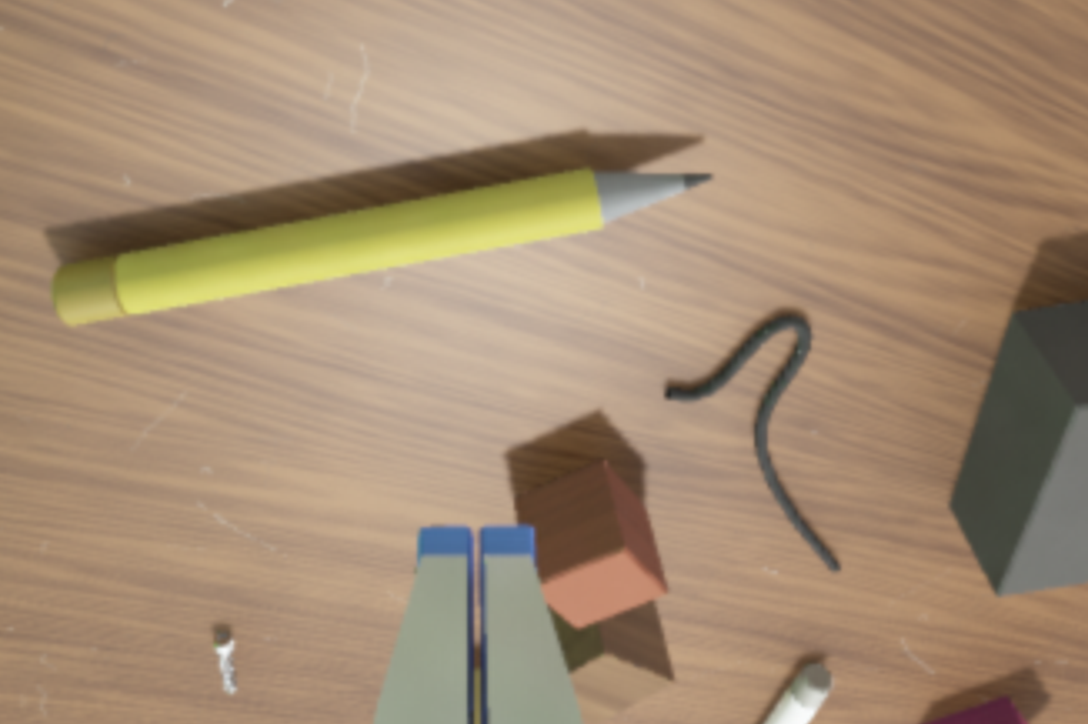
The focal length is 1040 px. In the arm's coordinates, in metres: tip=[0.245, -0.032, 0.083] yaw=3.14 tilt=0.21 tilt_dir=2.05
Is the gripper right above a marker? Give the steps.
Marker: pixel (355, 241)
Going straight down, the gripper lands at: (424, 110)
Error right in the image ≈ -0.016 m
Error up in the image ≈ -0.024 m
Image right, in the arm's axes = (cos(yaw), sin(yaw)) = (cos(3.14), sin(3.14)) = (-1.000, 0.002)
Image up, in the arm's axes = (-sin(yaw), cos(yaw)) = (-0.002, -1.000)
Move = error right * image right + error up * image up = -0.016 * (-1.000, 0.002) + (-0.024) * (-0.002, -1.000) = (0.016, 0.024) m
Goal = tip + move = (0.245, -0.032) + (0.016, 0.024) = (0.261, -0.008) m
Distance to move = sqrt(0.016^2 + 0.024^2) = 0.029 m
Lined up (within 0.02 m)? 0.029 >= 0.02, so no
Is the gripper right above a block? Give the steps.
Block: pixel (592, 545)
Going straight down, the gripper lands at: (424, 110)
Error right in the image ≈ 0.037 m
Error up in the image ≈ -0.124 m
Image right, in the arm's axes = (cos(yaw), sin(yaw)) = (cos(3.14), sin(3.14)) = (-1.000, 0.002)
Image up, in the arm's axes = (-sin(yaw), cos(yaw)) = (-0.002, -1.000)
Move = error right * image right + error up * image up = 0.037 * (-1.000, 0.002) + (-0.124) * (-0.002, -1.000) = (-0.037, 0.124) m
Goal = tip + move = (0.245, -0.032) + (-0.037, 0.124) = (0.208, 0.092) m
Distance to move = sqrt((-0.037)^2 + 0.124^2) = 0.129 m
Lined up (within 0.02 m)? 0.129 >= 0.02, so no
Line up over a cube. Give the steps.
Cube: pixel (615, 658)
Going straight down, the gripper lands at: (424, 110)
Error right in the image ≈ 0.045 m
Error up in the image ≈ -0.171 m
Image right, in the arm's axes = (cos(yaw), sin(yaw)) = (cos(3.14), sin(3.14)) = (-1.000, 0.002)
Image up, in the arm's axes = (-sin(yaw), cos(yaw)) = (-0.002, -1.000)
Move = error right * image right + error up * image up = 0.045 * (-1.000, 0.002) + (-0.171) * (-0.002, -1.000) = (-0.045, 0.171) m
Goal = tip + move = (0.245, -0.032) + (-0.045, 0.171) = (0.200, 0.139) m
Distance to move = sqrt((-0.045)^2 + 0.171^2) = 0.177 m
Already lined up (within 0.02 m)? 0.177 >= 0.02, so no
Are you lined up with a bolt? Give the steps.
Bolt: pixel (225, 658)
Going straight down, the gripper lands at: (424, 110)
Error right in the image ≈ -0.072 m
Error up in the image ≈ -0.200 m
Image right, in the arm's axes = (cos(yaw), sin(yaw)) = (cos(3.14), sin(3.14)) = (-1.000, 0.002)
Image up, in the arm's axes = (-sin(yaw), cos(yaw)) = (-0.002, -1.000)
Move = error right * image right + error up * image up = -0.072 * (-1.000, 0.002) + (-0.200) * (-0.002, -1.000) = (0.072, 0.200) m
Goal = tip + move = (0.245, -0.032) + (0.072, 0.200) = (0.317, 0.168) m
Distance to move = sqrt(0.072^2 + 0.200^2) = 0.213 m
Lined up (within 0.02 m)? 0.213 >= 0.02, so no
